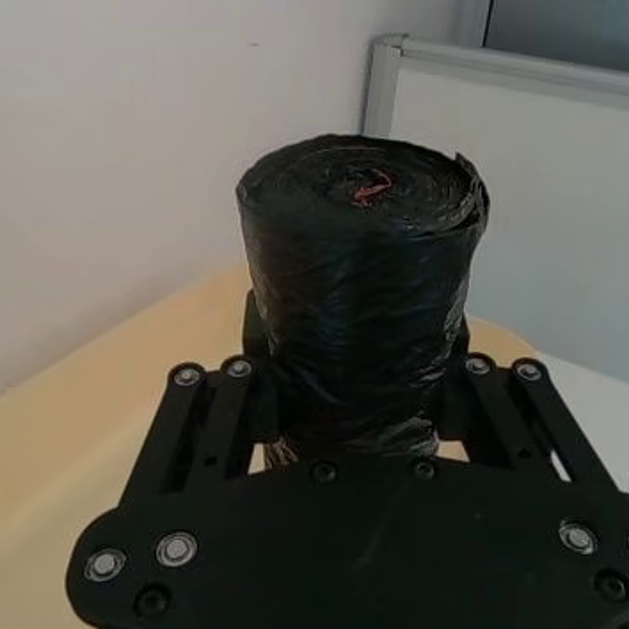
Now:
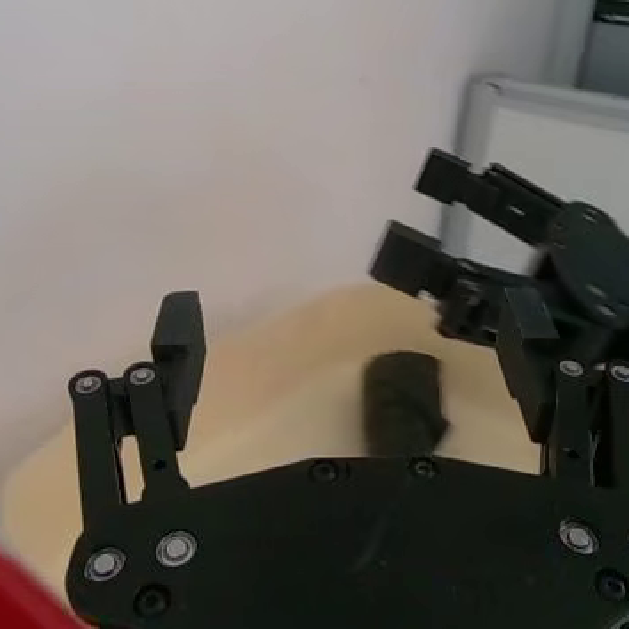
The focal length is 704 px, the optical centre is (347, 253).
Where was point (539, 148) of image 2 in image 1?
[445, 110]
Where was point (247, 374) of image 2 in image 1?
[144, 360]
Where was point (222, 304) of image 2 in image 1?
[116, 288]
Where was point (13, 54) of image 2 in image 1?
out of view
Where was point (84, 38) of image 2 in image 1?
out of view
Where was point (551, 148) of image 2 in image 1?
[457, 110]
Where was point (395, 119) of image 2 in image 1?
[295, 85]
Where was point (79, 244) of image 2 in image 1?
out of view
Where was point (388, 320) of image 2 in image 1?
hidden
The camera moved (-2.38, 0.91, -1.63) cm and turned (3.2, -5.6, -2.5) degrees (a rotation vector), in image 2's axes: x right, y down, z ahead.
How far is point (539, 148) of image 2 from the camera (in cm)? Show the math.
In image 1: (445, 110)
Lens distortion: small
With the camera's turn undone = (445, 110) rotated by (-3.2, 5.6, 2.5) degrees = (520, 154)
Shift in x = 520 - 539 = -19 px
Pixels from centre = 520 - 347 = 173 px
Depth = (focal length * move right - pixels from centre * move ahead) / shift = (704 * (-2.38) - 173 * (-1.63)) / (-19) = (-1675.52 - (-281.99)) / (-19) = -1393.53 / (-19) = 73.3 cm
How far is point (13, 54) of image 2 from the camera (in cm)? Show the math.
In image 1: out of view, so can't triangulate
Estimated depth ~ 34.5 cm
